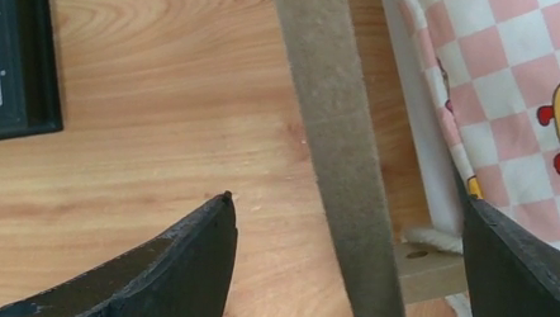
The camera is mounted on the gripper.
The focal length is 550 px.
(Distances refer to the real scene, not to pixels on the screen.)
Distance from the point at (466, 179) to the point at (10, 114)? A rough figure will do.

approx. 265 mm

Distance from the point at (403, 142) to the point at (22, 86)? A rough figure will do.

approx. 229 mm

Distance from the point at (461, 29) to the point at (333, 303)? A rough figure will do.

approx. 209 mm

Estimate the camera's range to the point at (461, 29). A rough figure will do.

approx. 196 mm

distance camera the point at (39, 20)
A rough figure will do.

approx. 370 mm

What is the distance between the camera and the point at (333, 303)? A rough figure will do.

approx. 348 mm

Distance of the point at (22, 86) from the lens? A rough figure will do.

approx. 338 mm

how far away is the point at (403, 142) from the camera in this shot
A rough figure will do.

approx. 343 mm

